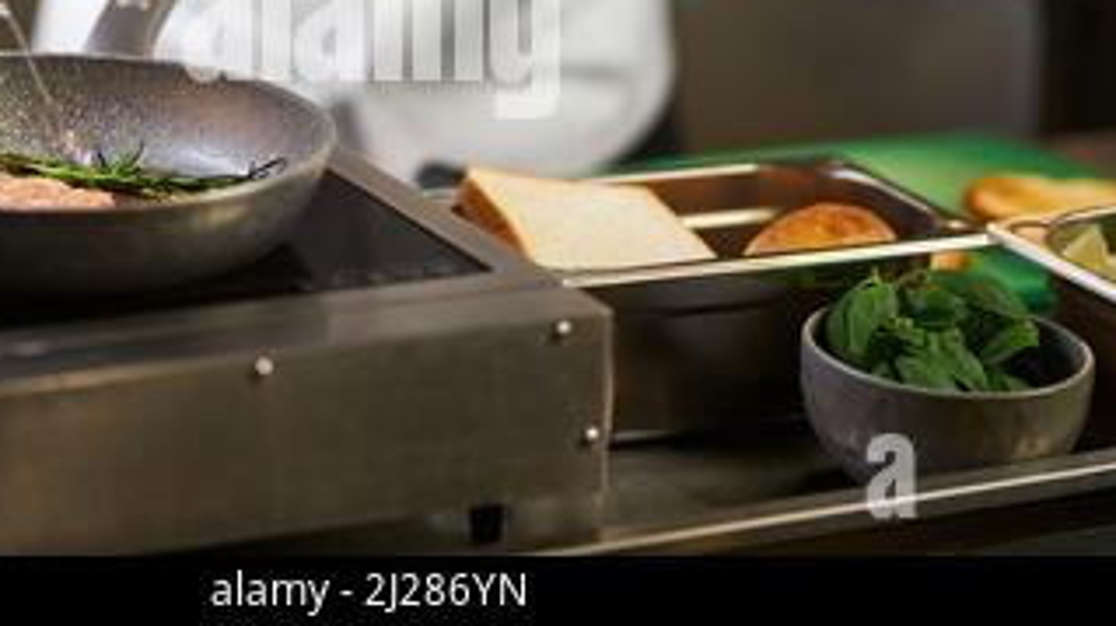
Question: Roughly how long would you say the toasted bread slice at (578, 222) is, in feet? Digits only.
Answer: 0.4

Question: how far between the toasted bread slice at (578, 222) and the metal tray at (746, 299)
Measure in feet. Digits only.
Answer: 0.3

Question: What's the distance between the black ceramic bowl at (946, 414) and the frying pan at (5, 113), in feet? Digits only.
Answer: 1.5

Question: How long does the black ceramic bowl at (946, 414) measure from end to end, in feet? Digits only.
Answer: 0.4

